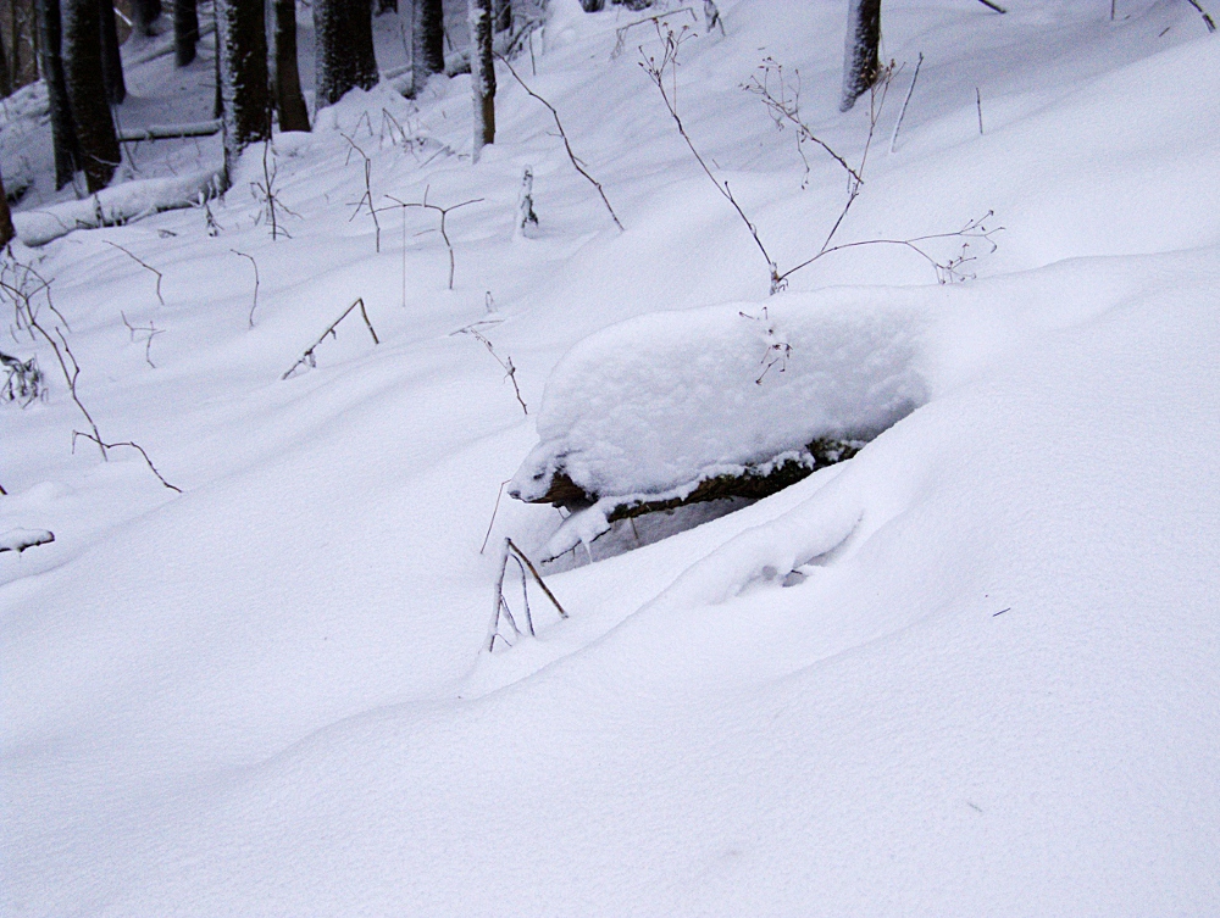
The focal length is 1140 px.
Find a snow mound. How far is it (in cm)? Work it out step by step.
Location: (725, 390)
Endpoints: (516, 474), (922, 339)
Size in the image = √((922 − 516)² + (474 − 339)²) = 428 px
Physical size ≈ 105.8 cm
Distance from the camera = focal length × physical size / size in the image = 1140 × 105.8 / 428 = 281.8 cm
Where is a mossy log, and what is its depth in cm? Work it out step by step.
Location: (715, 484)
Endpoints: (530, 501), (861, 448)
Size in the image = √((861 − 530)² + (501 − 448)²) = 335 px
Physical size ≈ 85.2 cm
Distance from the camera = focal length × physical size / size in the image = 1140 × 85.2 / 335 = 289.9 cm
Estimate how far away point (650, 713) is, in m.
2.098
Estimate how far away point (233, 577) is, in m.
2.978
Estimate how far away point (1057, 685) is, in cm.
188.9
